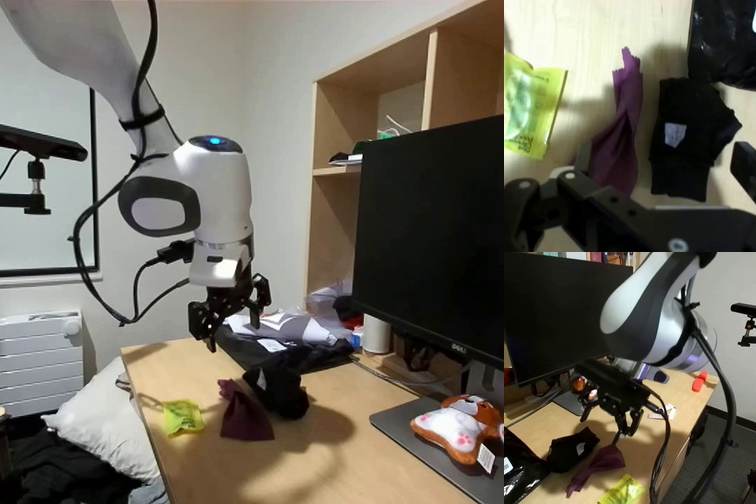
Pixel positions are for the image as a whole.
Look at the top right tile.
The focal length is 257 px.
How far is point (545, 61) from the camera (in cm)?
27.5
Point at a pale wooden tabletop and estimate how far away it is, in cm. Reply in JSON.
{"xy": [586, 31], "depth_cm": 28.5}
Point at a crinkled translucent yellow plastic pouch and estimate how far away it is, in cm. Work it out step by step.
Position in the image: (525, 112)
Opposite edges: (512, 151), (534, 68)
Size in pixels = sqrt((534 - 512)^2 + (151 - 68)^2) = 86 px
Actual size ≈ 9.1 cm
Distance = focal length * actual size / size in pixels = 257 * 9.1 / 86 = 27.2 cm
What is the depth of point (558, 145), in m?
0.28
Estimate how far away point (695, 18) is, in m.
0.30
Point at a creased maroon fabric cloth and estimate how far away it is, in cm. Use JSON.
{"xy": [616, 150], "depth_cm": 29.4}
